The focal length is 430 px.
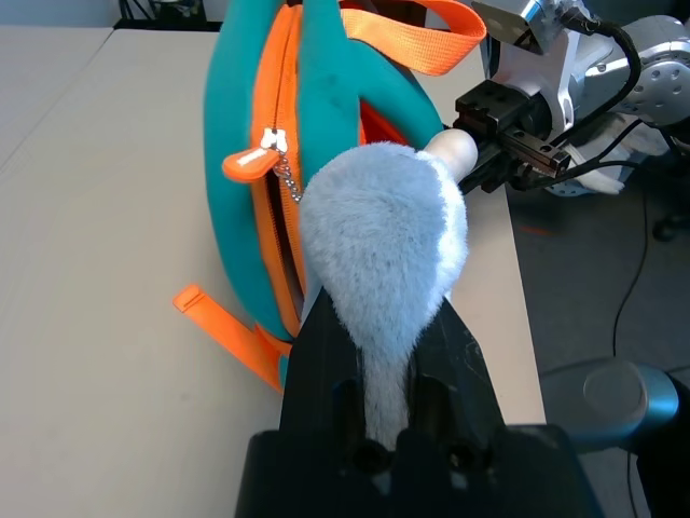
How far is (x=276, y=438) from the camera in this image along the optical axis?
2.57 inches

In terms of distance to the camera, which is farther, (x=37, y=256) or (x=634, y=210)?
(x=634, y=210)

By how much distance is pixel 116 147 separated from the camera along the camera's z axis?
52.0cm

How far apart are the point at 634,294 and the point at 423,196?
1.615m

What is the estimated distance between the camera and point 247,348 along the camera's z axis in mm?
363

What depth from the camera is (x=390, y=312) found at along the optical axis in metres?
0.094

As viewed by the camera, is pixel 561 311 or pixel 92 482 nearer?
pixel 92 482

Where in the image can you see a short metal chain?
(288, 178)

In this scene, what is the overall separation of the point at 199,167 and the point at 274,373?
0.924 ft

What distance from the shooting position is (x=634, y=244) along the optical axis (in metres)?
1.528

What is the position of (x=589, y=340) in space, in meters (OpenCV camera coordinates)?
(0.750, 0.241, 1.305)

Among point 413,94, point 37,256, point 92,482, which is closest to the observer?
point 413,94

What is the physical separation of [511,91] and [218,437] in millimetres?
326

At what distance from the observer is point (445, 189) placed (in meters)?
0.102

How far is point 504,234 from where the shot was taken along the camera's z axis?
17.50 inches

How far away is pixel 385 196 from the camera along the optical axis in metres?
0.100

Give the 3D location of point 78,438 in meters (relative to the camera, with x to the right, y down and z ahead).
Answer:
(-0.208, 0.136, 0.322)

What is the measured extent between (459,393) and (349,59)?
0.141 metres
